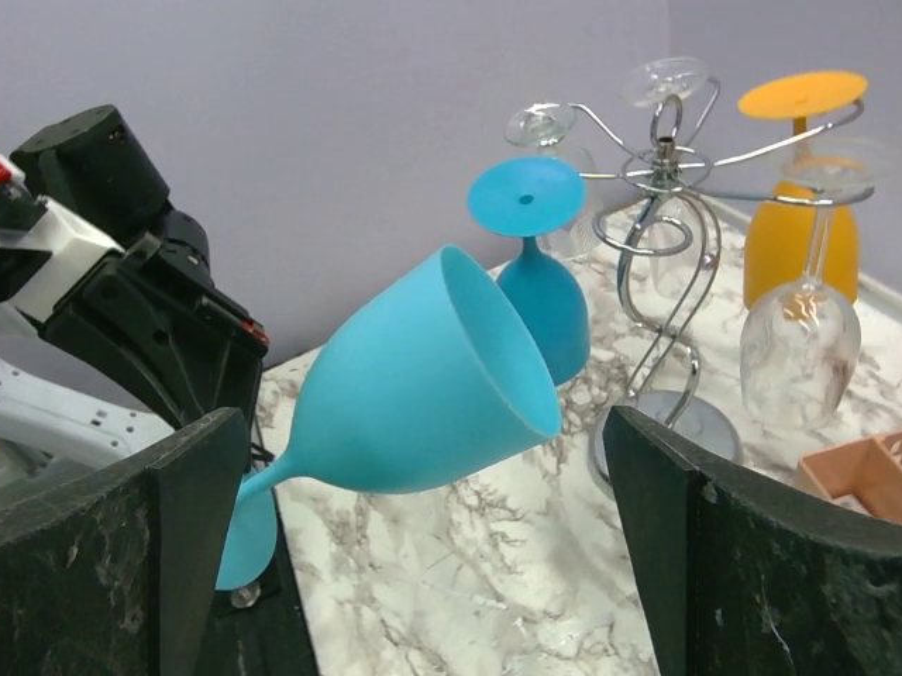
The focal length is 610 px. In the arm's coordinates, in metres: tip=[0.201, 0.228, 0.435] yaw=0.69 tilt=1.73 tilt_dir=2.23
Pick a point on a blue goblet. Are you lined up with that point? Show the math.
Blue goblet: at (526, 196)
Going straight down, the gripper lands: below the image
Gap right in the image ≈ 0.038 m
Gap up in the image ≈ 0.259 m
Image right, in the arm's axes = (cos(yaw), sin(yaw)) = (cos(0.69), sin(0.69)) = (0.771, 0.637)
Image up, in the arm's axes = (-sin(yaw), cos(yaw)) = (-0.637, 0.771)
Move = gap right * image right + gap up * image up = 0.038 * (0.771, 0.637) + 0.259 * (-0.637, 0.771) = (-0.136, 0.224) m
Target = tip + move = (0.201, 0.228) + (-0.136, 0.224) = (0.065, 0.452) m
Distance to move = sqrt((-0.136)^2 + 0.224^2) = 0.262 m
Lined up (within 0.02 m)? 0.262 >= 0.02, so no
